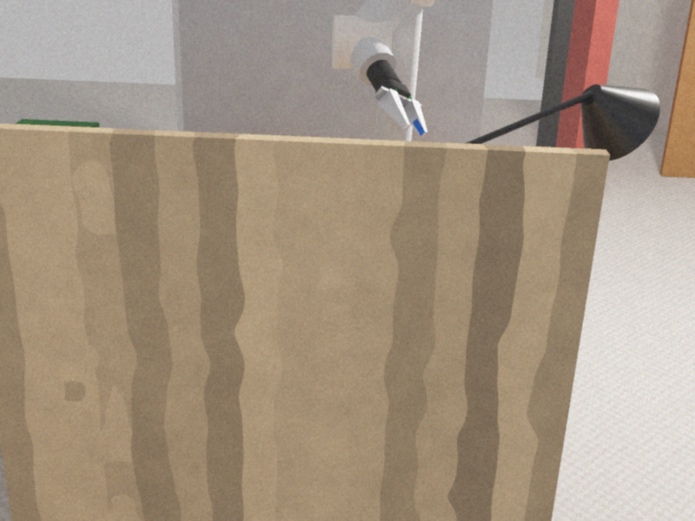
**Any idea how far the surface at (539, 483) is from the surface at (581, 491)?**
1209 millimetres.

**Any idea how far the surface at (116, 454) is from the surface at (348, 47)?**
714 millimetres.

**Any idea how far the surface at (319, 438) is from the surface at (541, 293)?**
341 millimetres.

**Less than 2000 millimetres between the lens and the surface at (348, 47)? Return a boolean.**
True

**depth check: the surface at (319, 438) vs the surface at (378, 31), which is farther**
The surface at (378, 31).

